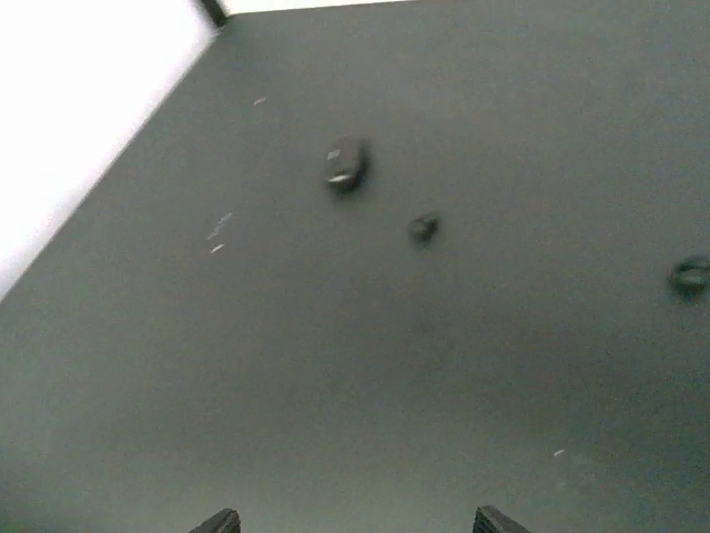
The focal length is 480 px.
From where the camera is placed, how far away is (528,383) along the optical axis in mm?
317

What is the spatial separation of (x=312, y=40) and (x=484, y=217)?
0.395 meters

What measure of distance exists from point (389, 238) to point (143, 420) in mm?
263

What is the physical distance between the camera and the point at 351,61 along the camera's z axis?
1.911 feet

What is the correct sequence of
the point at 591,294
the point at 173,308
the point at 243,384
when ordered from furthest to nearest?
the point at 173,308
the point at 243,384
the point at 591,294

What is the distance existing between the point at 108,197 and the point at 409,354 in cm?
46.9

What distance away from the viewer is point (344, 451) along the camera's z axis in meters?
0.334

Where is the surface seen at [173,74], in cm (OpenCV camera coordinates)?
(-29.5, -31.1, 77.1)

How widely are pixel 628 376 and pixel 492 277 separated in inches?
4.40

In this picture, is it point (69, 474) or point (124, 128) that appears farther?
point (124, 128)

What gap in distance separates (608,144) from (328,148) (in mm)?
249

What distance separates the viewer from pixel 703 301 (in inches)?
12.07

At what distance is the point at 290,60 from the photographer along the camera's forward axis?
63.4 centimetres

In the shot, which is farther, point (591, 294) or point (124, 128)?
point (124, 128)

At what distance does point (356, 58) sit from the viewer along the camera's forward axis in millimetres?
582

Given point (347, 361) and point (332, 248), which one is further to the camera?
point (332, 248)

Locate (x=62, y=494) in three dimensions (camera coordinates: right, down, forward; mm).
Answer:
(-246, 192, 394)

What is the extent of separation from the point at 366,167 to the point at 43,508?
0.415 m

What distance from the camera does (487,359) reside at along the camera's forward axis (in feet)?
1.097

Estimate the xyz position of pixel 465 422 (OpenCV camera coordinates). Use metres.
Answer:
(0.073, 0.103, 0.317)

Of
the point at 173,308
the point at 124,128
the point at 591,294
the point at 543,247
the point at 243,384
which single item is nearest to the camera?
the point at 591,294

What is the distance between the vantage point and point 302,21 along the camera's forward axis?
2.230ft

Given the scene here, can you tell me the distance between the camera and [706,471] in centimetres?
26.2
